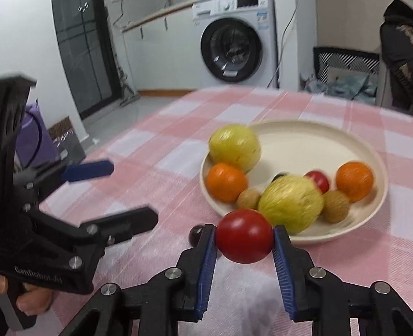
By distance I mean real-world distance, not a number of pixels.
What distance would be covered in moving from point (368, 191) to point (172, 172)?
242 millimetres

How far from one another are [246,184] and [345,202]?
98mm

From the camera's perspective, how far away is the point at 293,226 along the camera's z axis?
0.156 meters

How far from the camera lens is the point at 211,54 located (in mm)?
1518

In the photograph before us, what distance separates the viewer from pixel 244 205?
189 mm

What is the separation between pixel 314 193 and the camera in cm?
15.4

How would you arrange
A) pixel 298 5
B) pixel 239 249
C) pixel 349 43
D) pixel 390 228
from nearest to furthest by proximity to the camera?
pixel 239 249
pixel 390 228
pixel 298 5
pixel 349 43

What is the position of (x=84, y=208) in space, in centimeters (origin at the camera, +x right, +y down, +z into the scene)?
(-17.9, 5.4, 27.7)

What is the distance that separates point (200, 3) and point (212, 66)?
1.773ft

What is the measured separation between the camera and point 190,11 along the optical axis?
4.970 feet

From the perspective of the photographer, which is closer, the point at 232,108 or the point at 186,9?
the point at 232,108

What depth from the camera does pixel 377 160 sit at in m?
0.191

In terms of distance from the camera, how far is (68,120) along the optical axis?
1.458m

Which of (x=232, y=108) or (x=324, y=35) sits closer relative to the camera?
(x=232, y=108)

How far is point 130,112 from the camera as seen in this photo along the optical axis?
2.278 meters

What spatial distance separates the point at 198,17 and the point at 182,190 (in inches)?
65.14

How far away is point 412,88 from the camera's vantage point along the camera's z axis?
604mm

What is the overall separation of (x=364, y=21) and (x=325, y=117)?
1904 millimetres

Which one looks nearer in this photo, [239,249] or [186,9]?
[239,249]

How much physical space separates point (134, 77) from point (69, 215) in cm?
274.8

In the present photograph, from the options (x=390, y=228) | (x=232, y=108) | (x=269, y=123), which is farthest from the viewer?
(x=232, y=108)

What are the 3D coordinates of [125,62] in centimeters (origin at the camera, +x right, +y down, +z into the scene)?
(-109.5, -135.3, 246.9)

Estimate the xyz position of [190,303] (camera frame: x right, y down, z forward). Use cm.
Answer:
(-0.8, 4.8, 6.7)
